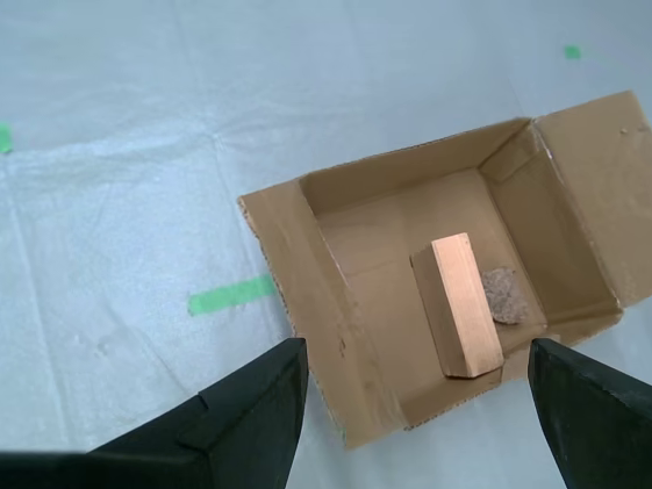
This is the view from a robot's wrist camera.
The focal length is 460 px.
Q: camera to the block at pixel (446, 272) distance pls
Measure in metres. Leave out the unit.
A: 0.40
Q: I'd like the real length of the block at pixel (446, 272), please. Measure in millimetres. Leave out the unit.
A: 121
